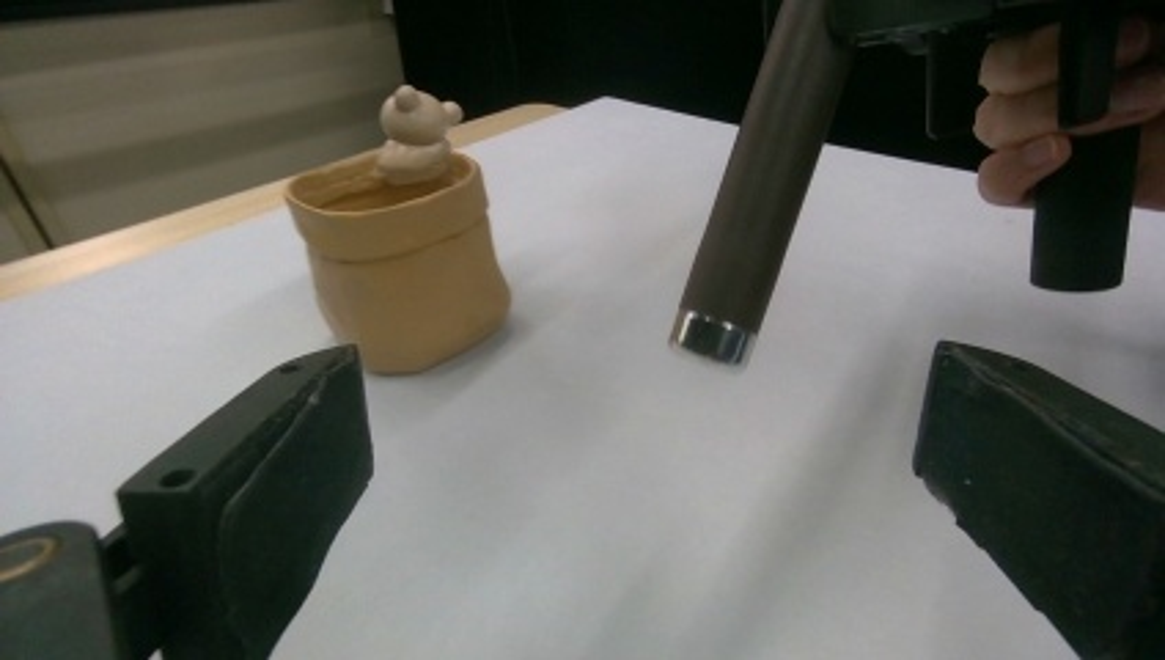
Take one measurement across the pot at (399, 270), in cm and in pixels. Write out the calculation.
Actual span ≈ 7.3 cm
Edges: (307, 260), (486, 206)
Span in the image = √((486 − 307)² + (260 − 206)²) = 187 px
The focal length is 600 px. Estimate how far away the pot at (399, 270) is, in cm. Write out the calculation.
Depth = focal length × actual span / span in the image = 600 × 7.3 / 187 = 23.4 cm
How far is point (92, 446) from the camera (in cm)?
22.4
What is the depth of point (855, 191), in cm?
43.2
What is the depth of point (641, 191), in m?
0.425
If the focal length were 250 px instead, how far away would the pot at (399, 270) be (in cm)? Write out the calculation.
Depth = focal length × actual span / span in the image = 250 × 7.3 / 187 = 9.8 cm
